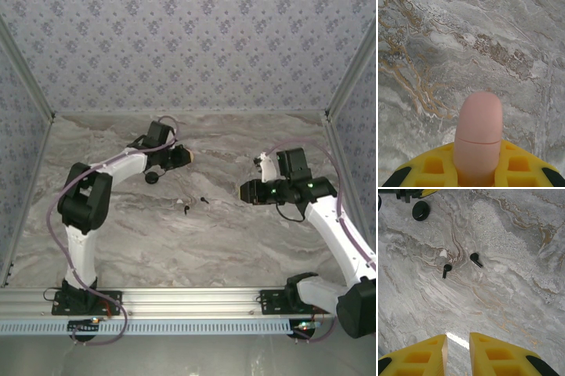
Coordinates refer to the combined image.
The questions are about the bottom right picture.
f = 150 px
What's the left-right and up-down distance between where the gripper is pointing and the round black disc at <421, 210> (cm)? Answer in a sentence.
Pointing the fingers straight at the round black disc at <421, 210> calls for a shift of 8.8 centimetres left and 6.8 centimetres up.
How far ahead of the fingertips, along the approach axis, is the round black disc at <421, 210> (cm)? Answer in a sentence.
The along-axis distance from the fingertips to the round black disc at <421, 210> works out to 33.5 centimetres.
